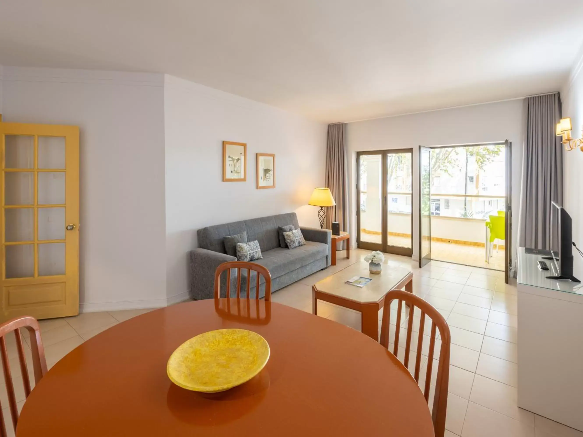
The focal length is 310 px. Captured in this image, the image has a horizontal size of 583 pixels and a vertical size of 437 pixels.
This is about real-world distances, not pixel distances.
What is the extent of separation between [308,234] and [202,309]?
12.4 feet

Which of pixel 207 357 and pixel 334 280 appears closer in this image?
pixel 207 357

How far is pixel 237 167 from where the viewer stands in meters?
4.51

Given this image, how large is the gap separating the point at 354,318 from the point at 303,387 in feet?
8.17

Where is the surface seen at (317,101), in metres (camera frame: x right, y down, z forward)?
(0.40, -1.78, 4.76)

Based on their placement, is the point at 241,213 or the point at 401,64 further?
the point at 241,213

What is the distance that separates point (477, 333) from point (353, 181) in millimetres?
3942

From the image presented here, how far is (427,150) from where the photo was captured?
5.46 metres

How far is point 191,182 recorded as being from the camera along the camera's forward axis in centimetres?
390

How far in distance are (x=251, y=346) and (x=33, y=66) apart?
3755 millimetres

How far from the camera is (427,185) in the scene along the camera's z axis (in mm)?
5588

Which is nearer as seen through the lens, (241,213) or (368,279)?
(368,279)

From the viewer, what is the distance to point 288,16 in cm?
236

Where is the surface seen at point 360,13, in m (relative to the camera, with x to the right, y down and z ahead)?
(0.51, -1.52, 2.33)

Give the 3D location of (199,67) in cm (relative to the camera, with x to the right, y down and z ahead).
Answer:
(-99, -162, 330)

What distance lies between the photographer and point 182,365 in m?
1.12

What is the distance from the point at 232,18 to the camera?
236 centimetres

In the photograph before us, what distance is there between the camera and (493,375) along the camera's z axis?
7.94 feet

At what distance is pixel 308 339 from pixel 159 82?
3.33 meters

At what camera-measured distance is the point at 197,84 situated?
3848 millimetres

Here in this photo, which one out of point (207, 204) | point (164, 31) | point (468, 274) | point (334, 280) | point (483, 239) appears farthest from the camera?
point (483, 239)

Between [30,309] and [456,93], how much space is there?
5.84 metres

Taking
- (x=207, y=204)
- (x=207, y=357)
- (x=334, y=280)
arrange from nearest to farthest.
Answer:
1. (x=207, y=357)
2. (x=334, y=280)
3. (x=207, y=204)
